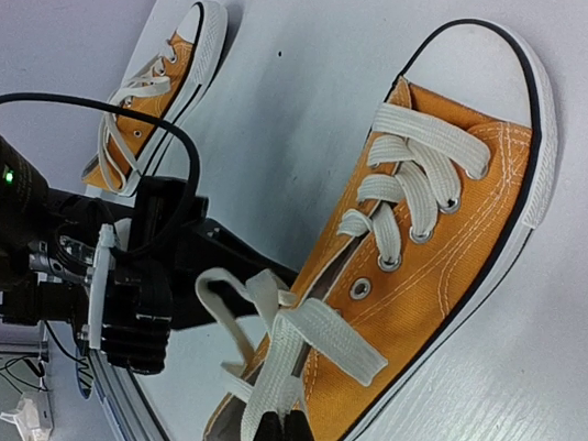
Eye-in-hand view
The distance between the camera and the surface at column 545, row 96 comes out to 4.7 inches.
The surface at column 112, row 199 sits 19.5 inches from the camera.
The distance of the surface at column 112, row 199 from the surface at column 519, row 26 is about 20.1 inches.
The depth of the surface at column 584, row 171 is 5.2 inches.
Looking through the camera, the surface at column 36, row 344 is about 27.2 inches away.
